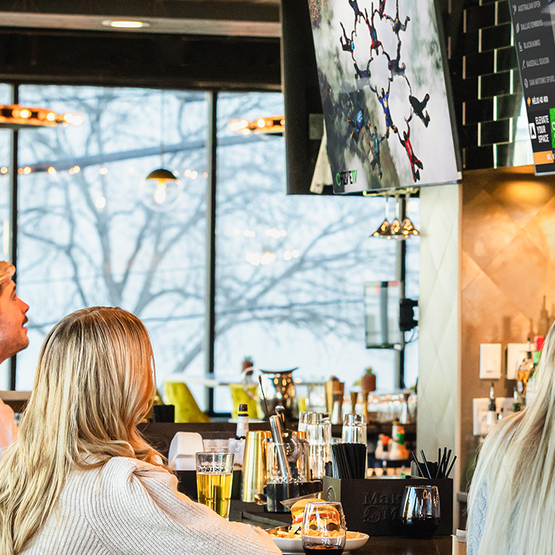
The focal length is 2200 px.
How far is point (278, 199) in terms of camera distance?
18.5 m

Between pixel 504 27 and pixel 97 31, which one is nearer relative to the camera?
pixel 504 27

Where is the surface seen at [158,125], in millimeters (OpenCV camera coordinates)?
(-971, -1247, 17973)

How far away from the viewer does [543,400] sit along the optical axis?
13.1ft

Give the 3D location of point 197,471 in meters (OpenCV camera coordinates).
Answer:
(-0.20, 0.48, 5.40)

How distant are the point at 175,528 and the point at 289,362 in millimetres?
14583

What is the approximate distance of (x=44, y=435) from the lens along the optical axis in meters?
4.16

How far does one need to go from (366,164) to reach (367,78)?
19.9 inches

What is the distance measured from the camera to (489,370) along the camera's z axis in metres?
9.05

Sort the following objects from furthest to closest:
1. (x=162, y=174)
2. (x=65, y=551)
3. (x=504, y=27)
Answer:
(x=162, y=174) → (x=504, y=27) → (x=65, y=551)

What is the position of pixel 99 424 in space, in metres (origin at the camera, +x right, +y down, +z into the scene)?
(-0.34, 0.28, 4.17)

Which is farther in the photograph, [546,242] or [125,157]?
[125,157]

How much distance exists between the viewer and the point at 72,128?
17.7 metres

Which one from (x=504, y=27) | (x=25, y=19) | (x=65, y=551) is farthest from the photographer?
(x=25, y=19)

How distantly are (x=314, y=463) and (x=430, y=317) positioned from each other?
12.1ft

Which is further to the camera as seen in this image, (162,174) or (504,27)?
(162,174)

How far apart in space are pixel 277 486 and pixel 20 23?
315 inches

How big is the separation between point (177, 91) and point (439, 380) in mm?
9105

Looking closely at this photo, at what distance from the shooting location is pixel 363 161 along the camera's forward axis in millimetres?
9354

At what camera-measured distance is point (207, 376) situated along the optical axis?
694 inches

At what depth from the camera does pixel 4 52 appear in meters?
13.5

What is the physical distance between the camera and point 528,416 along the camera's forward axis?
4006mm

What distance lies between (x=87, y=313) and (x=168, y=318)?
44.9ft
